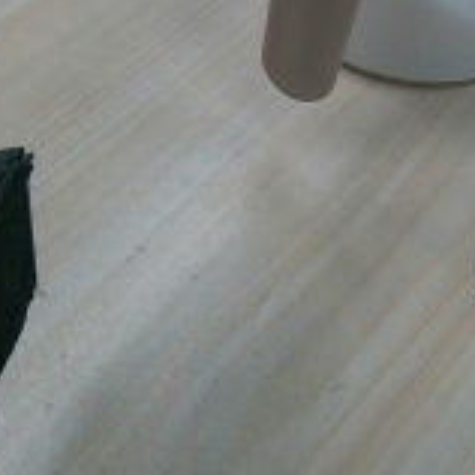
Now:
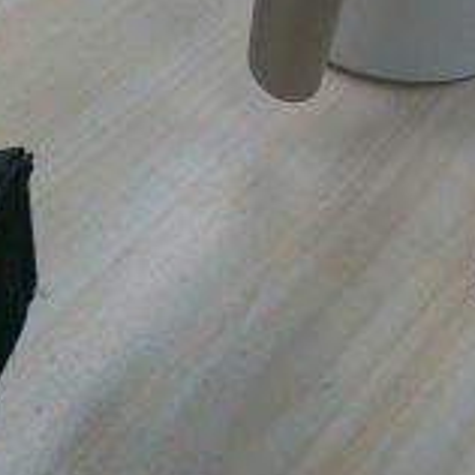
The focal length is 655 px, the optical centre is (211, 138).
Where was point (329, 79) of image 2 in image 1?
[342, 79]
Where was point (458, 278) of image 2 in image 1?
[471, 279]
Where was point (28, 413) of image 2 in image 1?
[39, 410]
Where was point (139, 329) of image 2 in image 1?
[151, 327]
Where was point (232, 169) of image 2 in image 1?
[245, 168]
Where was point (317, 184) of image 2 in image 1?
[329, 184]
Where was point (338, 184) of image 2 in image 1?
[350, 184]
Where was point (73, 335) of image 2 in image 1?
[85, 332]
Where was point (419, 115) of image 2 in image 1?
[432, 116]
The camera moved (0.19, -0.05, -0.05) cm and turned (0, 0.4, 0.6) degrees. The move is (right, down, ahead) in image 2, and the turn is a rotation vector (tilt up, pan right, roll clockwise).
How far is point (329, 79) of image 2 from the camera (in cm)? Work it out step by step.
Same point in image 1: (342, 79)
Lens distortion: small
Corrected for the turn = (342, 79) rotated by (0, -0.4, -0.6) degrees = (337, 78)
Shift in x = 337 - 329 = 8 px, too small to triangulate
Estimated depth ≈ 17.8 cm
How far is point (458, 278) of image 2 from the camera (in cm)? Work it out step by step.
Same point in image 1: (471, 279)
Lens distortion: small
Corrected for the turn = (471, 279) rotated by (0, -0.4, -0.6) degrees = (467, 276)
Shift in x = 467 - 458 = 9 px, too small to triangulate
Estimated depth ≈ 14.4 cm
